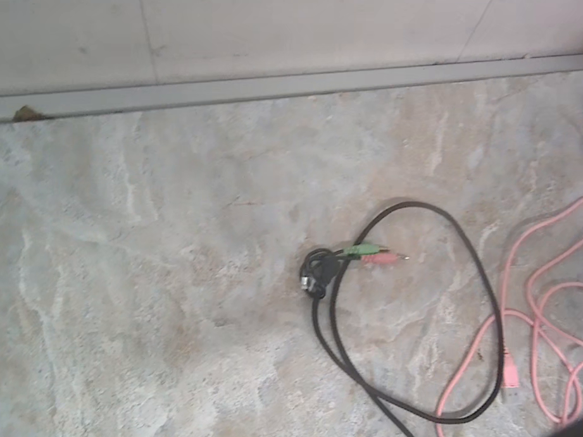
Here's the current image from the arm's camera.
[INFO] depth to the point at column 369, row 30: 17.9 in
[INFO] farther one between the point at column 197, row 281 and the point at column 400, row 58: The point at column 400, row 58
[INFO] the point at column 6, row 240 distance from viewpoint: 13.8 in
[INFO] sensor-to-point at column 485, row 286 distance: 15.3 in
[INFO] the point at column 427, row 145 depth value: 17.5 in
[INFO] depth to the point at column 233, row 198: 15.4 in
